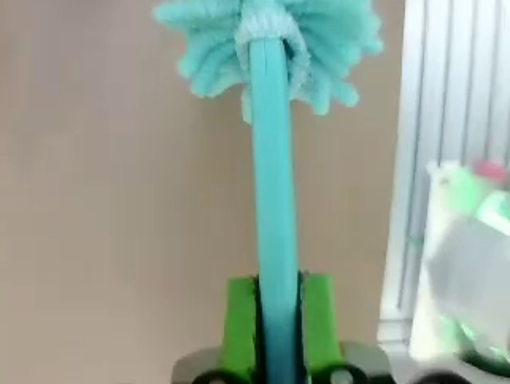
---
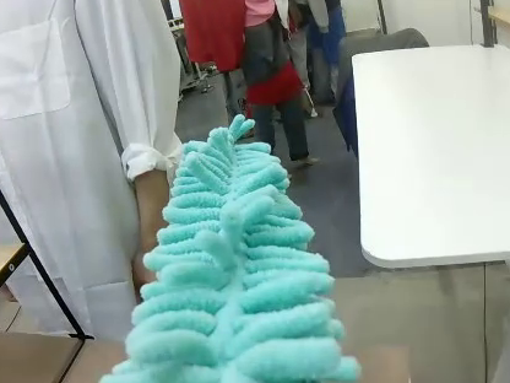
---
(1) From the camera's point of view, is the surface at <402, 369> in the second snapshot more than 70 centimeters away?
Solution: nope
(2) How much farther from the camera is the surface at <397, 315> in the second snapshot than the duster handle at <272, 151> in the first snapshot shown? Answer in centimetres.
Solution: 136.0
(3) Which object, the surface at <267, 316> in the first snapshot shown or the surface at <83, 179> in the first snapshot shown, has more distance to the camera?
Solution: surface at <83, 179> in the first snapshot shown
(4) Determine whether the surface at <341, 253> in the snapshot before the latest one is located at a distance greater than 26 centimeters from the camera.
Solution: yep
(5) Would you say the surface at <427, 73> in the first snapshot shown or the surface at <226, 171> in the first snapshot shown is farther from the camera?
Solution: surface at <427, 73> in the first snapshot shown
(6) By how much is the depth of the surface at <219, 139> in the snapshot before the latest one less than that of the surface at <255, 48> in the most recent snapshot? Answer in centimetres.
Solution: 175.4
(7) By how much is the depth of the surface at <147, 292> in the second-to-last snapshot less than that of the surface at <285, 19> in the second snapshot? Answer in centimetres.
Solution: 175.2
